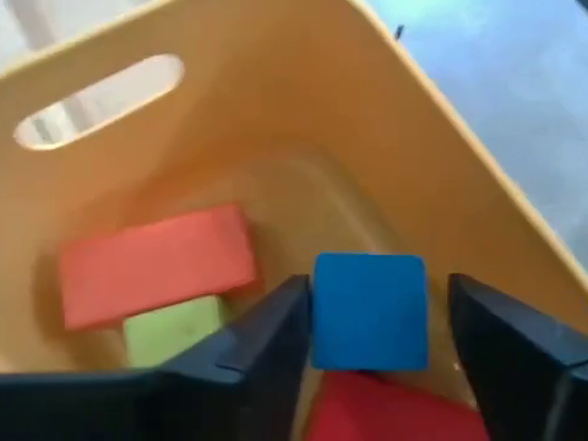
To push the orange block at (177,259) off the farther of the photo's left and right edges, which side of it do I poke, left or right?
left
In the picture, if the green block at (165,330) slid a little to the left, would the sideways gap between the green block at (165,330) and the red bar block at (368,409) widen?
yes
If you scatter-plot the objects' pixel coordinates on matplotlib's default y-up axes without inverting them, which of the green block at (165,330) or the orange block at (177,259) is plotted lower?
the orange block
Sliding the green block at (165,330) straight sideways out of the frame, which way is the shorter trip, right or left?
left
With x growing to the right, is centre_x minus the orange block at (177,259)'s x less than zero?
no
If pixels are streamed from the bottom row upward, does the red bar block at (368,409) arrive after the orange block at (177,259)?
no
